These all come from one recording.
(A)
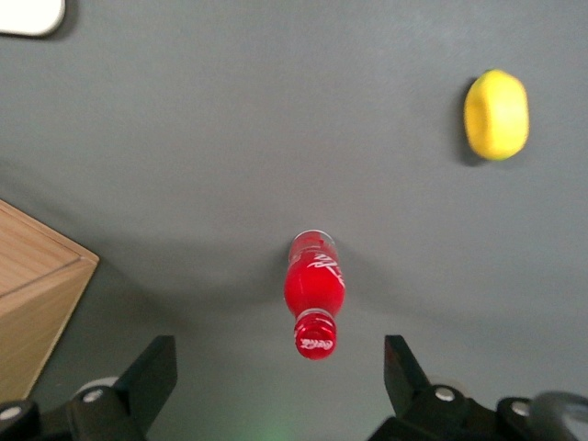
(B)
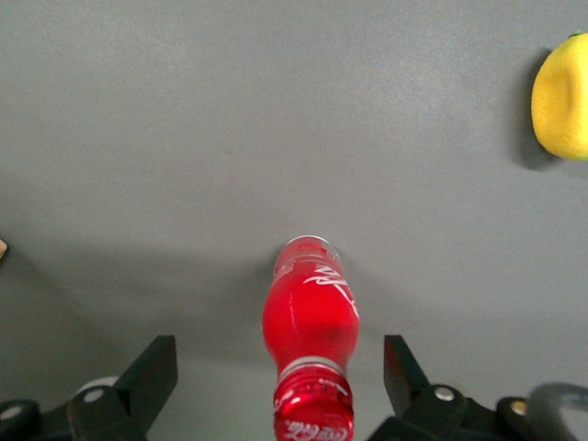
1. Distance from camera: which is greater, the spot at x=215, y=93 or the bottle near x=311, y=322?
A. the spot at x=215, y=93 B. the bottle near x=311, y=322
A. the spot at x=215, y=93
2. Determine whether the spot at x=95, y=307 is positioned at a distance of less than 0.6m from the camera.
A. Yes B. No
A. Yes
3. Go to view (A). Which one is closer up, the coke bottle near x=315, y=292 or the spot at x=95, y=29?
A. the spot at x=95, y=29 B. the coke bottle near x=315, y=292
B. the coke bottle near x=315, y=292
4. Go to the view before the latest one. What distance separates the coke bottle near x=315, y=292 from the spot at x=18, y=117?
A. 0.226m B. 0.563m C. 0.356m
C. 0.356m
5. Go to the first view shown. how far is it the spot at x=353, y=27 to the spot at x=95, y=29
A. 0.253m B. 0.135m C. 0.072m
A. 0.253m
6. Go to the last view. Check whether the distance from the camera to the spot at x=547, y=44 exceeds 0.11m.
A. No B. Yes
B. Yes
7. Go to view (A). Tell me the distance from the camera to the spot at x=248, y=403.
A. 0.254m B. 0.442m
B. 0.442m
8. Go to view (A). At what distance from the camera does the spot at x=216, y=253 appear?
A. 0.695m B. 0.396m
B. 0.396m
